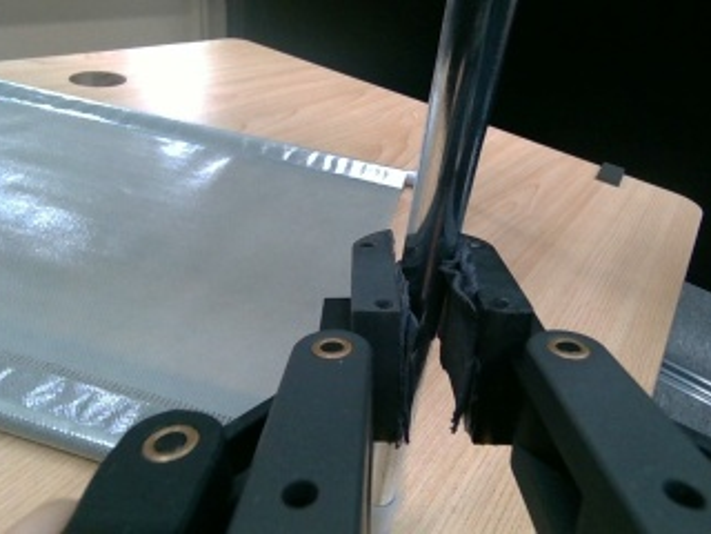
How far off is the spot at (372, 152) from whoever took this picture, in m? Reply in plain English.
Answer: Measured from the camera, the spot at (372, 152) is 0.408 m away.
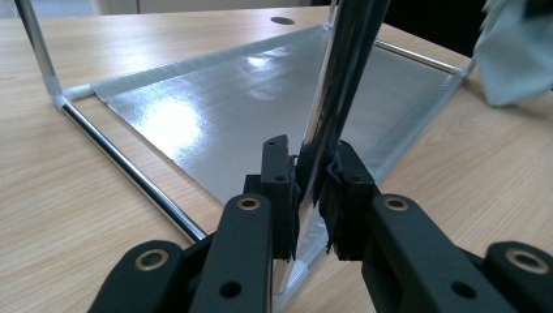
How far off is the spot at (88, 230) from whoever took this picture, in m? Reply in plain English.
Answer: Measured from the camera, the spot at (88, 230) is 0.170 m away.
